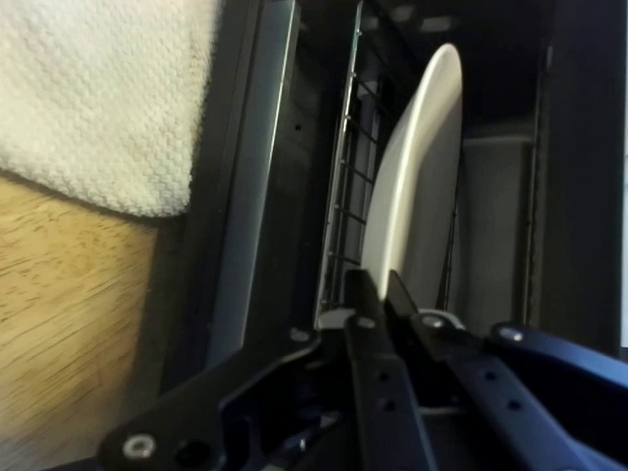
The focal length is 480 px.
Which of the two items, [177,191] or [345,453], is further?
[177,191]

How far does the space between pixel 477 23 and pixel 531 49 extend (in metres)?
0.043

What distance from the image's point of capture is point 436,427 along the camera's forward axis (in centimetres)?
9.3

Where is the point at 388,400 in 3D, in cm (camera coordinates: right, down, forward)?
(1.4, 3.1, 9.1)

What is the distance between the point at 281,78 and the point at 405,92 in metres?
0.132

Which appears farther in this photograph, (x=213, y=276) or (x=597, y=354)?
(x=213, y=276)

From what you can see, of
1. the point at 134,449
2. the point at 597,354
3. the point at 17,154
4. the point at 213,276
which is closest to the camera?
the point at 134,449

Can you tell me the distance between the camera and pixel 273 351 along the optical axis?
11.2cm

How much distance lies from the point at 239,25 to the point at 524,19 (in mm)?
159

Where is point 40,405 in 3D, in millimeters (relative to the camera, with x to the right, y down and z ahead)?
(-116, 72, 196)

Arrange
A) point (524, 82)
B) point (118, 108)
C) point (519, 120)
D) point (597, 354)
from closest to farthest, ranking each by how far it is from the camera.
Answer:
1. point (597, 354)
2. point (118, 108)
3. point (524, 82)
4. point (519, 120)

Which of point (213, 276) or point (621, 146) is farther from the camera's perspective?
point (213, 276)

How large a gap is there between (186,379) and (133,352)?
3.3 centimetres

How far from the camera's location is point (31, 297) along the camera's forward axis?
0.193 metres

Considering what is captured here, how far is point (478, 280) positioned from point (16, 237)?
342 mm

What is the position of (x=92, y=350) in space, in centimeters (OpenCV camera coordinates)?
(-10.3, 5.3, 21.7)

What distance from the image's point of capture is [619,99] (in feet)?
0.632

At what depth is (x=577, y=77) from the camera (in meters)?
0.204

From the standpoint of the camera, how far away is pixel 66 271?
0.205 metres

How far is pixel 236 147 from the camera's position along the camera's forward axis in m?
0.255

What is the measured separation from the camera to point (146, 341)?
0.793 feet

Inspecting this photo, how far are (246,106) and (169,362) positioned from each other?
0.141m

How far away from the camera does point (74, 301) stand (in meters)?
0.209
